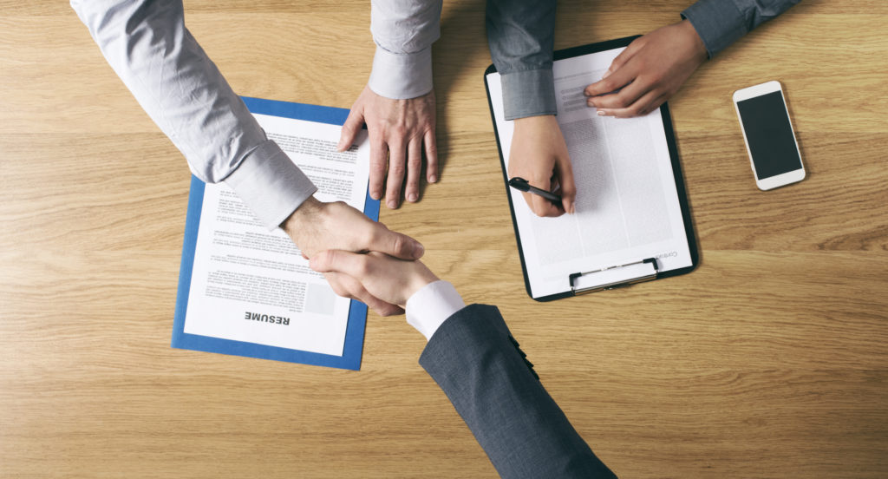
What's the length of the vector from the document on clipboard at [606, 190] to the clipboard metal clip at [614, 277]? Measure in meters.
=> 0.110 m
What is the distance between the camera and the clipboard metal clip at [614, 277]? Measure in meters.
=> Roughly 0.726 m from the viewpoint.
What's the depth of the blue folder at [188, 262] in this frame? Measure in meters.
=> 0.740 m from the camera.
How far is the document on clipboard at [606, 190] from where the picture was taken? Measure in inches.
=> 28.9 in or so.
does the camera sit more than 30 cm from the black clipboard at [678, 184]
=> Yep
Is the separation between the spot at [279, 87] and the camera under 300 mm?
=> Nope
